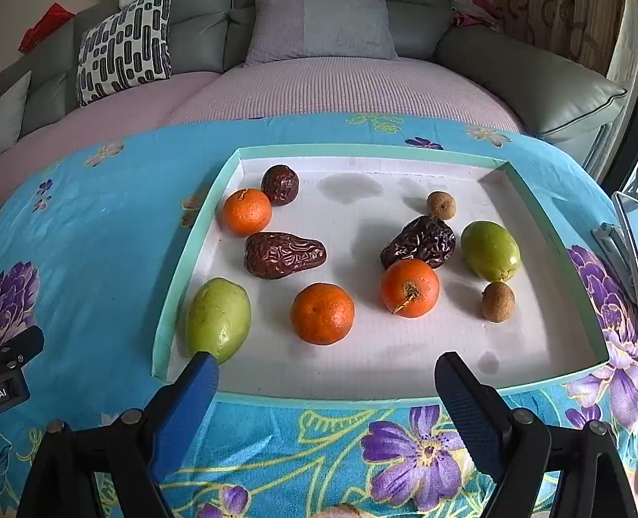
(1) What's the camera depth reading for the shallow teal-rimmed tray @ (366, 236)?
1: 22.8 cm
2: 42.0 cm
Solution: 1
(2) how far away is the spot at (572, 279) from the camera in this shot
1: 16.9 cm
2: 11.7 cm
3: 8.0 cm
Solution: 1
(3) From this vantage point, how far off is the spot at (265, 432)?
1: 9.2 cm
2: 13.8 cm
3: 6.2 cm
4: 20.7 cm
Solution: 2
